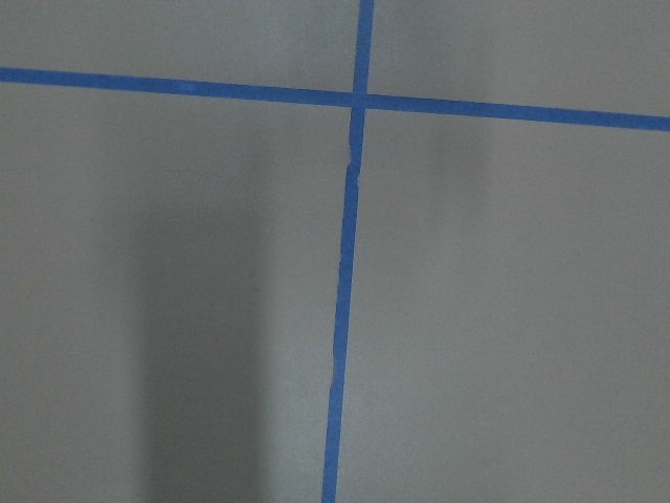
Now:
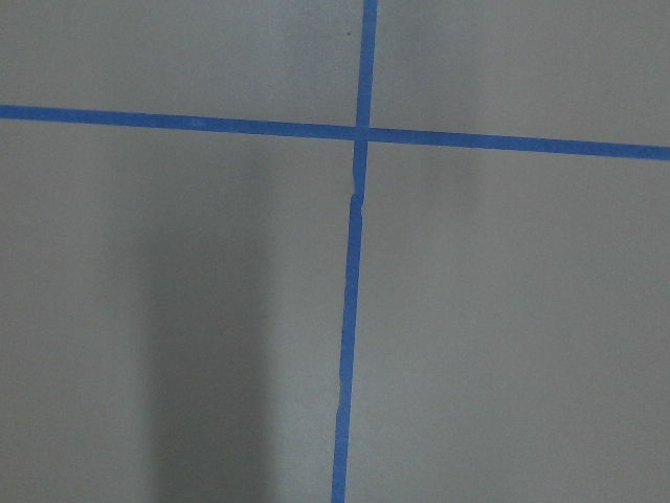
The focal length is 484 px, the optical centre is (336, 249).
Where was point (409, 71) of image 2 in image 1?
[410, 35]
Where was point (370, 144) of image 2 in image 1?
[367, 111]
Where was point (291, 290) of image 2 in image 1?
[284, 264]
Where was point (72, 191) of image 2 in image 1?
[57, 158]
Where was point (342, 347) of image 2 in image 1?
[336, 323]
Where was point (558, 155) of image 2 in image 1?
[565, 126]
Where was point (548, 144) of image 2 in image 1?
[555, 113]
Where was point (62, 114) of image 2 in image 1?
[46, 77]
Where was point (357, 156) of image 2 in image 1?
[354, 124]
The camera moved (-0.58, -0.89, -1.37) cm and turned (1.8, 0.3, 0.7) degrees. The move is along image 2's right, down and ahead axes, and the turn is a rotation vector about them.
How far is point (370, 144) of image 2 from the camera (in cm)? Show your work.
Same point in image 1: (367, 111)
Lens distortion: small
Without the rotation = (367, 111) rotated by (-1.8, -0.3, -0.7) degrees = (363, 127)
Disparity in y = 127 - 144 = -17 px
Pixels from centre = 127 - 249 = -122 px
Depth = (focal length * move down - pixels from centre * move ahead) / disparity = (484 * (-0.89) - (-122) * (-1.37)) / (-17) = (-430.76 - 167.14) / (-17) = -597.9 / (-17) = 35.2 cm
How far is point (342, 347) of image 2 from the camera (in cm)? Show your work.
Same point in image 1: (336, 323)
Lens distortion: small
Without the rotation = (336, 323) rotated by (-1.8, -0.3, -0.7) degrees = (334, 339)
Disparity in x = 334 - 342 = -8 px, too small to triangulate
Depth by eye ≈ 36.0 cm
